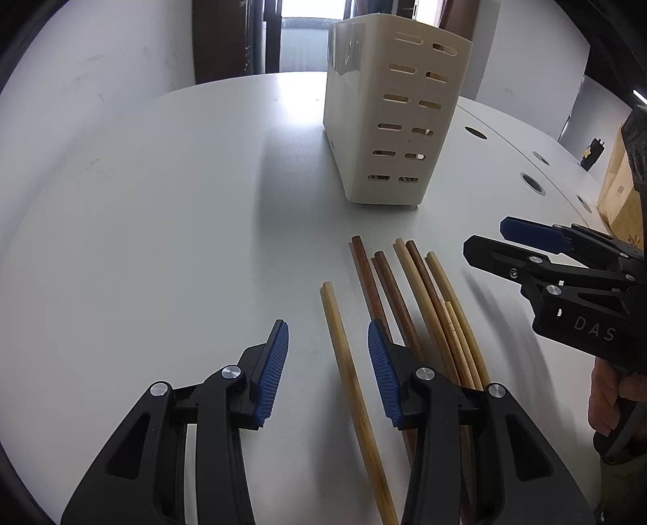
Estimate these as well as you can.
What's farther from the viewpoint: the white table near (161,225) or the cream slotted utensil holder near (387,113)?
the white table
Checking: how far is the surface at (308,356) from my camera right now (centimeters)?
13.7 cm
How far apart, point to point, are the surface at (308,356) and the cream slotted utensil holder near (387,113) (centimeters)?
16.9 cm
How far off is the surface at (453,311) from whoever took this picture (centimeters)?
15.8 cm
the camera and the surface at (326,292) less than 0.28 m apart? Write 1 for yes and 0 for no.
1
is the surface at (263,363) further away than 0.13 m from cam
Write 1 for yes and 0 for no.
0
